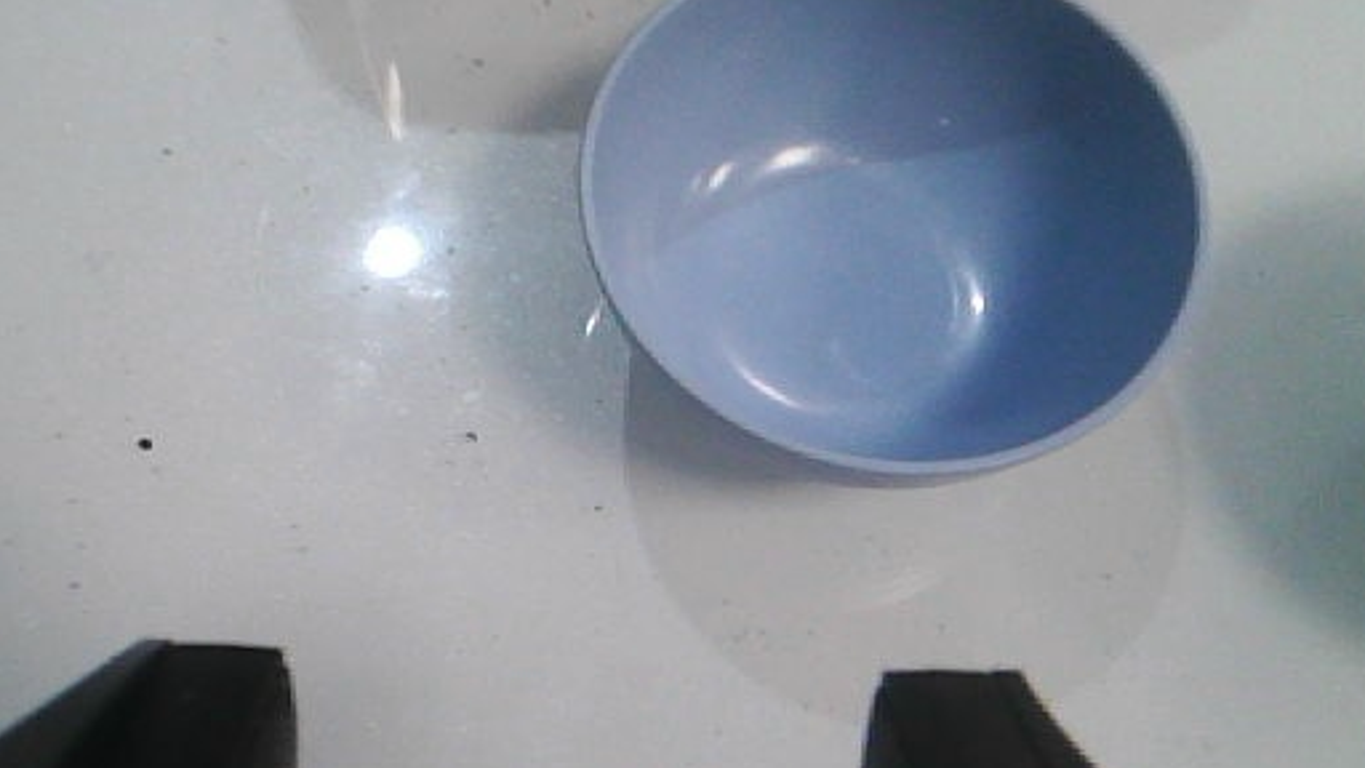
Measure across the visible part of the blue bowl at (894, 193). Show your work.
Actual size ≈ 13.1 cm
Edges: (615, 67), (1163, 341)
Size in the image = sqrt((1163 - 615)^2 + (341 - 67)^2) = 613 px
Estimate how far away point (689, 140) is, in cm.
32.1
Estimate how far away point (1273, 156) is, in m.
0.352
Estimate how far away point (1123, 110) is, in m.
0.301
